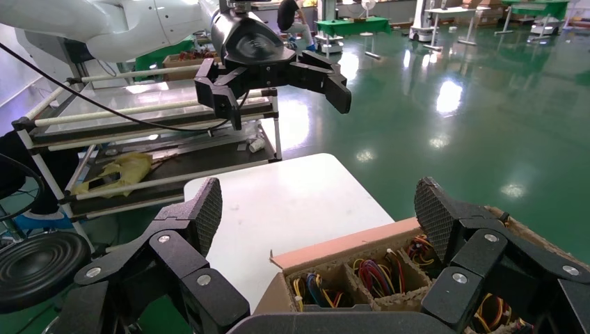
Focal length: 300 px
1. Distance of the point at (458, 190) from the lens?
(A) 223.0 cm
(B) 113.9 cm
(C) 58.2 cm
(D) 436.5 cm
A
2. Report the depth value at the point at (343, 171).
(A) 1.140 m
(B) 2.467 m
A
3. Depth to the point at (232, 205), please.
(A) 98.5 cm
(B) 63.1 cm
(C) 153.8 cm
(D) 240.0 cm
A
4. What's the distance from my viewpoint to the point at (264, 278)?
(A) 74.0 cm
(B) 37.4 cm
A
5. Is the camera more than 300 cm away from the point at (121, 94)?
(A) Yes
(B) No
B
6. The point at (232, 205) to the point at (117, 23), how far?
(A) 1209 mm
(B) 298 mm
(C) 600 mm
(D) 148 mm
C
